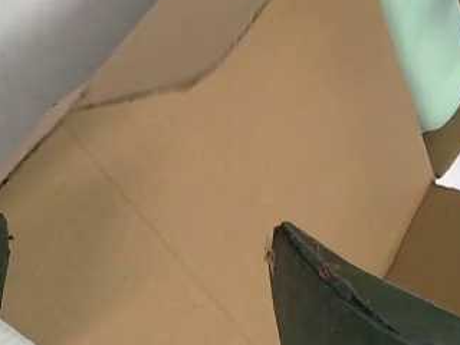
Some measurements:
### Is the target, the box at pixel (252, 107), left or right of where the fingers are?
right

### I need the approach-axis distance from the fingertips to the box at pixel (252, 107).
~4.3 in

